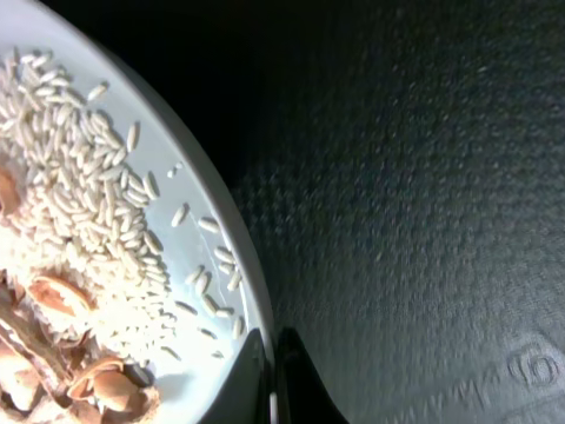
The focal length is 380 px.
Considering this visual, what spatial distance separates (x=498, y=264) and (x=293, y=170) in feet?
0.236

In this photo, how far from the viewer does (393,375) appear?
0.147 metres

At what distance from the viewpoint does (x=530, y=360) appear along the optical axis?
0.425ft

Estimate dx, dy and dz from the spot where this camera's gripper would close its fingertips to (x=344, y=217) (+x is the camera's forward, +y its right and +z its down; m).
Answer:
(0.034, 0.023, -0.032)

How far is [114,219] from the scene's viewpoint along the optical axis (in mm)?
116

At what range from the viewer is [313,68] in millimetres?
115

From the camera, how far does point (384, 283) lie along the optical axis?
134 mm

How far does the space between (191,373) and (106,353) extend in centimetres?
3.1

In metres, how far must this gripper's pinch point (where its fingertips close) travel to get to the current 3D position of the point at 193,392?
0.049

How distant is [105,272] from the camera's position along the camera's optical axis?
121mm

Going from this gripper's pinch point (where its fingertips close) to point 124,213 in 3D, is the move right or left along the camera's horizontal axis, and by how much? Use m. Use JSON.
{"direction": "left", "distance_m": 0.046}

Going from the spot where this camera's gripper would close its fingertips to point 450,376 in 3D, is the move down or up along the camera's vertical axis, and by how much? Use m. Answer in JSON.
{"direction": "down", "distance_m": 0.026}

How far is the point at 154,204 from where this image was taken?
11.2cm

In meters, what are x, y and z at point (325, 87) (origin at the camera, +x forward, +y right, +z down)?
(0.116, 0.013, -0.038)

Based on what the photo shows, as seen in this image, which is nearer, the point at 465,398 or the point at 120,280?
the point at 120,280

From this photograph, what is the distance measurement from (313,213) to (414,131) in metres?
0.042

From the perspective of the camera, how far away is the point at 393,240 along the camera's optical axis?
5.04 inches

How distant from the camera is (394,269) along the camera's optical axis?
0.131m

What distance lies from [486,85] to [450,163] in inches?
0.91

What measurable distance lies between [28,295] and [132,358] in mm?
42

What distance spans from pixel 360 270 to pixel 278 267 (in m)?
0.030

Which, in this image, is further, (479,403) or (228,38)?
(479,403)

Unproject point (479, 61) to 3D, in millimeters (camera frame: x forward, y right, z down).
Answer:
(104, 53, -41)

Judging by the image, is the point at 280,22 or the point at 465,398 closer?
the point at 280,22

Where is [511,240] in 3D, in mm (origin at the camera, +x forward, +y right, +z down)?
(118, 71, 9)
